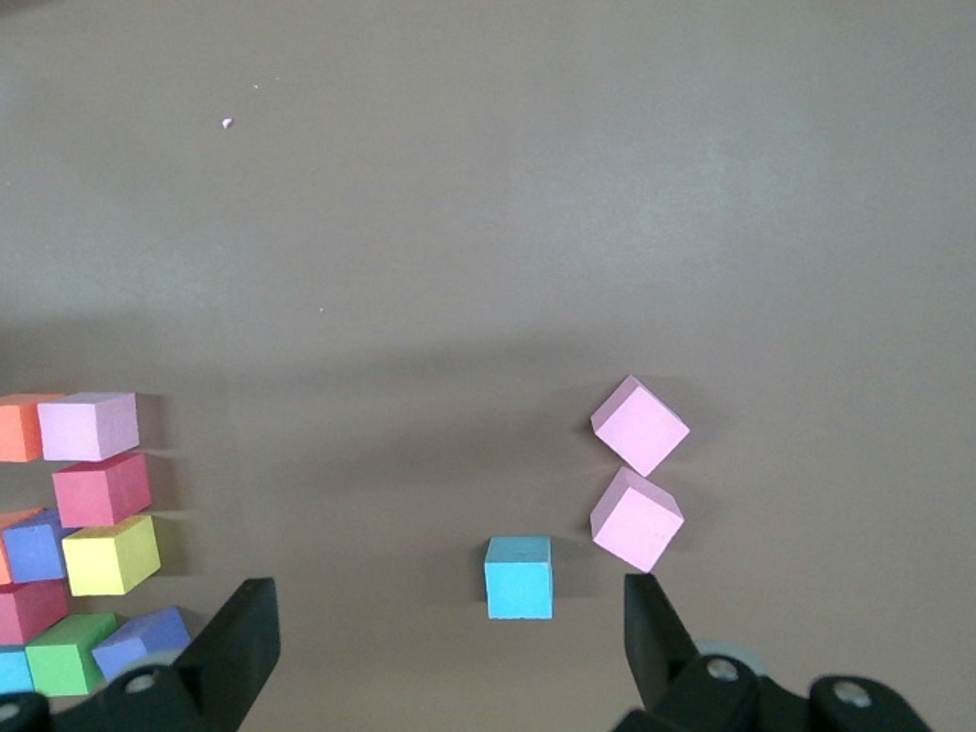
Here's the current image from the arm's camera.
the blue block at <520, 560> left-right relation to gripper - Right
gap fingertips the pink block at <642, 430> - 38.8 cm
the blue block at <520, 560> depth value - 56.6 cm
